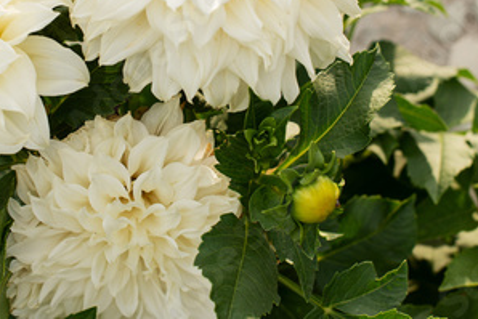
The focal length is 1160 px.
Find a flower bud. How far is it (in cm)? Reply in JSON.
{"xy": [315, 201], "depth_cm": 68.6}
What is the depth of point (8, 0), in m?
0.689
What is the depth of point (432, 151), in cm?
96.0
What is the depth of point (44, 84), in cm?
70.1
